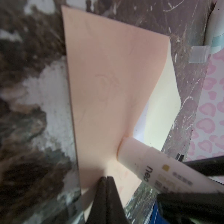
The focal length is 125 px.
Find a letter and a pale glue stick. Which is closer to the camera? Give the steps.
Letter: at (141, 124), depth ~ 12.6 cm
Pale glue stick: at (144, 164), depth ~ 8.8 cm
Comparison: 8.8 < 12.6
Answer: pale glue stick
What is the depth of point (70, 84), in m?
0.057
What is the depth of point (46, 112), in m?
0.052
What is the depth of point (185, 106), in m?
0.299
